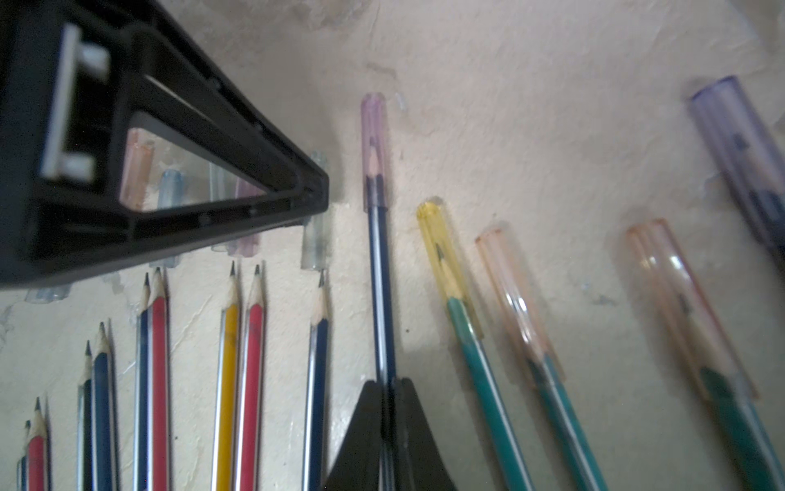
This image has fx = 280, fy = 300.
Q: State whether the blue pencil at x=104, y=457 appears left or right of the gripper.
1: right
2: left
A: 2
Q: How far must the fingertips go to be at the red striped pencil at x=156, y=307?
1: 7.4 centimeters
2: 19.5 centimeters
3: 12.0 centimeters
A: 3
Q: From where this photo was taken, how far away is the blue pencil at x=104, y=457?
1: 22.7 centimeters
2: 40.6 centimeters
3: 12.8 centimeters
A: 3
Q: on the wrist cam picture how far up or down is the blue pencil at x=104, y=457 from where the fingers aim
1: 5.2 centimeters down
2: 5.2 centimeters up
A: 1
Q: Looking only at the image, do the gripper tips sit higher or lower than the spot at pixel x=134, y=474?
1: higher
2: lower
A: 1
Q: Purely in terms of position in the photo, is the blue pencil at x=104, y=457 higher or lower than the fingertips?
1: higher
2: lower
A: 2
